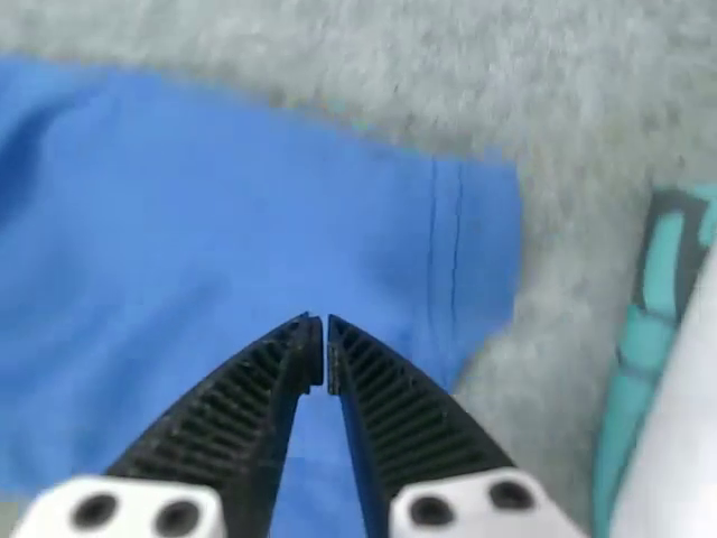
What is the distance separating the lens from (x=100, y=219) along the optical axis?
0.562 ft

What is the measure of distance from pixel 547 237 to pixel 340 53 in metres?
0.092

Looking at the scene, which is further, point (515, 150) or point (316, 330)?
point (515, 150)

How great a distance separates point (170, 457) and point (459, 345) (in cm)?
11.8

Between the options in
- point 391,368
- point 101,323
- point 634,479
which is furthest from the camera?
point 101,323

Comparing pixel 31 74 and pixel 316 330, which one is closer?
pixel 316 330

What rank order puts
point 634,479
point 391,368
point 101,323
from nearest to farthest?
1. point 391,368
2. point 634,479
3. point 101,323

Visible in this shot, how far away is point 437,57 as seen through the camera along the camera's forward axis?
160 mm

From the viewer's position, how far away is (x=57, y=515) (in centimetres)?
7.0

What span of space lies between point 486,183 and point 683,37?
75 mm

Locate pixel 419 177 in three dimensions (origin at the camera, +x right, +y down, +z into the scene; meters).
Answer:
(0.022, -0.028, 0.169)

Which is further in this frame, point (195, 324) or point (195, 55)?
point (195, 324)

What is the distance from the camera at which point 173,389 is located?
183 mm

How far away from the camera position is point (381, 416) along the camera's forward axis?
9.8 cm

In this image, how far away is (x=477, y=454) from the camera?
0.287 ft

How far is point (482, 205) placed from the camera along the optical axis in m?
0.171

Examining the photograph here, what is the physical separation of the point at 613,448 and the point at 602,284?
2.33 inches

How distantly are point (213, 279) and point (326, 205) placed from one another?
0.047 m

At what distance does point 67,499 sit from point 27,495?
6.30 inches

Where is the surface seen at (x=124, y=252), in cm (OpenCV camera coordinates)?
(-7.8, -0.4, 17.4)

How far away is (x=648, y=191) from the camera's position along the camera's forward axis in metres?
0.171

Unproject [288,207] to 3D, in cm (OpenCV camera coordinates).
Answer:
(-2.2, -1.9, 17.1)

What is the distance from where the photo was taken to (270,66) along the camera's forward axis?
0.525 feet
